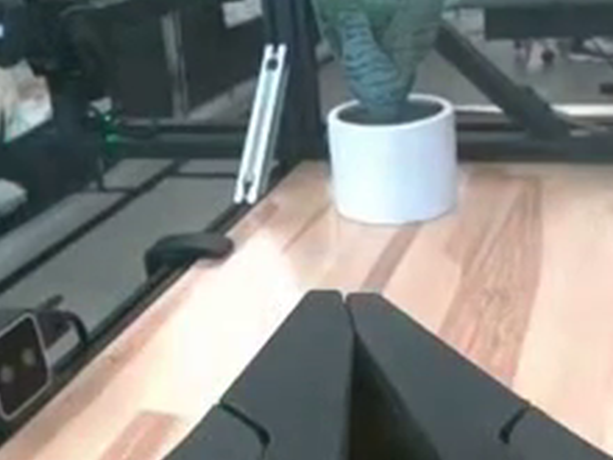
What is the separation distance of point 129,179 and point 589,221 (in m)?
0.423

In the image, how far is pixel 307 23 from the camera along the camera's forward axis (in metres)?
0.784

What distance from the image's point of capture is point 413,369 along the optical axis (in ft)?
0.279

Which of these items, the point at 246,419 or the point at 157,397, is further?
the point at 157,397

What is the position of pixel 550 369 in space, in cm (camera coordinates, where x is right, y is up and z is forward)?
(12.2, -6.9, 46.8)

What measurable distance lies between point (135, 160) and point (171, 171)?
0.233 feet

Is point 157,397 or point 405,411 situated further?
point 157,397

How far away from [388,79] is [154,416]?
33.8cm

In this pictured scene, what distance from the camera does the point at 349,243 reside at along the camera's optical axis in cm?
64.5

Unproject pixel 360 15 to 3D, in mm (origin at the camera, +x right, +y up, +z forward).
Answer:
(41, 164, 684)

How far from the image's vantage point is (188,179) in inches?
32.76

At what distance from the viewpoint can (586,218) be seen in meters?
0.646

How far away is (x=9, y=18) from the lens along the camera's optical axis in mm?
845

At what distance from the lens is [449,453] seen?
0.069 metres

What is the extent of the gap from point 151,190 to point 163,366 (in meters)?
0.326

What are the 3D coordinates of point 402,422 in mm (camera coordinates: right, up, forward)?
(8, -16, 79)

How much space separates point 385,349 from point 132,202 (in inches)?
28.14

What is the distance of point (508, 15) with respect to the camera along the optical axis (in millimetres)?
1189

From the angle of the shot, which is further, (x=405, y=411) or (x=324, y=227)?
(x=324, y=227)

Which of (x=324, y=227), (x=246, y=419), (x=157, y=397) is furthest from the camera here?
(x=324, y=227)

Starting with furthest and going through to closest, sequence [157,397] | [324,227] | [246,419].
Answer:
1. [324,227]
2. [157,397]
3. [246,419]

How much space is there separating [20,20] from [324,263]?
430 mm

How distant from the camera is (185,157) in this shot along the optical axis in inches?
34.96
